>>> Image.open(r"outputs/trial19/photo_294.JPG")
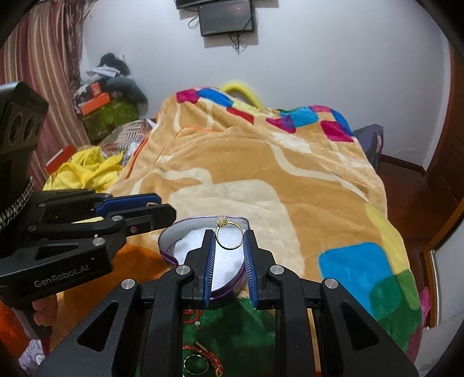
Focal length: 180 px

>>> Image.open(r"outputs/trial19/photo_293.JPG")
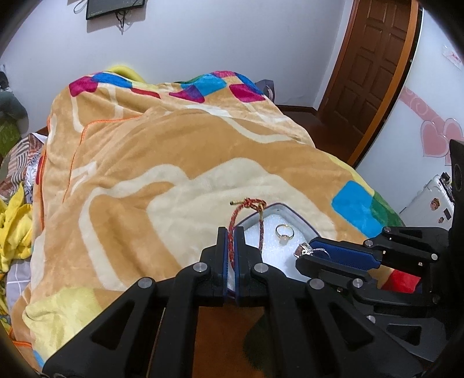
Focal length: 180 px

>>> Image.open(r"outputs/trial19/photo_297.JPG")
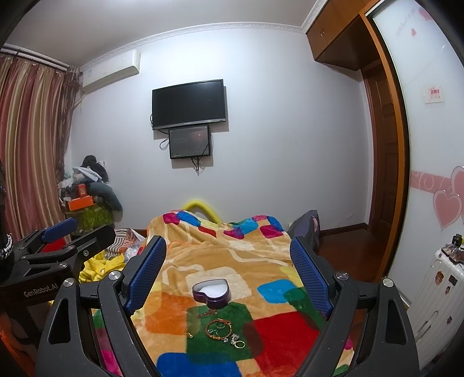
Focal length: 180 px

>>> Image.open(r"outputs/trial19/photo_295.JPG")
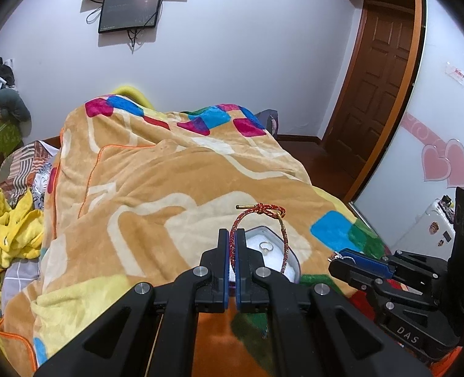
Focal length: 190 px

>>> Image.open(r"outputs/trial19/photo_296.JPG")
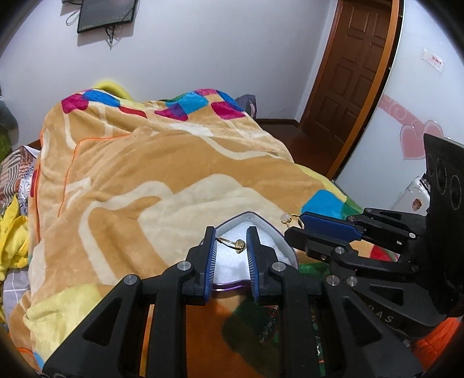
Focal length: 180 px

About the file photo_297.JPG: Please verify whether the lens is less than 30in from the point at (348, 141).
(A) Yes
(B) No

(B) No

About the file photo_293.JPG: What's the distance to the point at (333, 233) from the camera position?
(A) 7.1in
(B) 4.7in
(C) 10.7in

(A) 7.1in

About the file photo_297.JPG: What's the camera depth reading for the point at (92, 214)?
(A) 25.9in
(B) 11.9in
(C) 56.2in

(C) 56.2in

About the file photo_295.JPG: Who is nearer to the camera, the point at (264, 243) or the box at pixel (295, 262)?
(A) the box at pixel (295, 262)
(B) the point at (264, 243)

(A) the box at pixel (295, 262)

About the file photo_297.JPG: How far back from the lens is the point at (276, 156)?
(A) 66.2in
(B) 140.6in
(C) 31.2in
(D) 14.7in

(A) 66.2in

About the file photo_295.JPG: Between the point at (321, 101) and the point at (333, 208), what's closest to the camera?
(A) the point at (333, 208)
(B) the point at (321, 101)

(A) the point at (333, 208)

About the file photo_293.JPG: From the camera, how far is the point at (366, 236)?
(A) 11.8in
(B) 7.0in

(B) 7.0in

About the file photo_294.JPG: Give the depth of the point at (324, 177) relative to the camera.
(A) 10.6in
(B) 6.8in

(A) 10.6in

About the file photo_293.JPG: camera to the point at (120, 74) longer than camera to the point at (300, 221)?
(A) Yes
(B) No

(A) Yes

